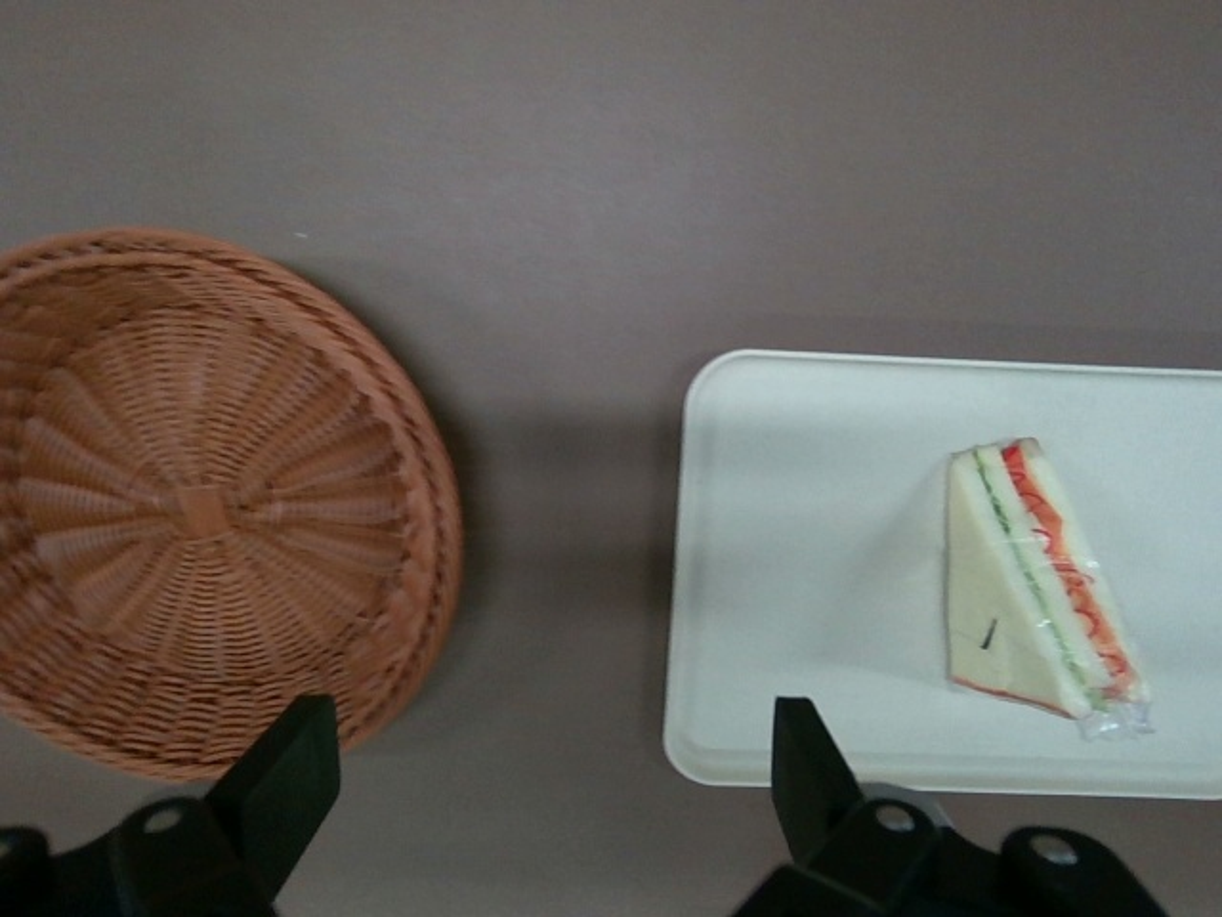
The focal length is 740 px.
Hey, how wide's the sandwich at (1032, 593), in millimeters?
90

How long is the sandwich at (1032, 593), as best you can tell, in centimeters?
14.3

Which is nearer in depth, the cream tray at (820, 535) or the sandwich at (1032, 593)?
sandwich

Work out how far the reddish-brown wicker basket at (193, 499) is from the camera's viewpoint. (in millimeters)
407

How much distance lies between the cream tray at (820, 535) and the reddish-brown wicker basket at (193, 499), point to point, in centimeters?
35.3

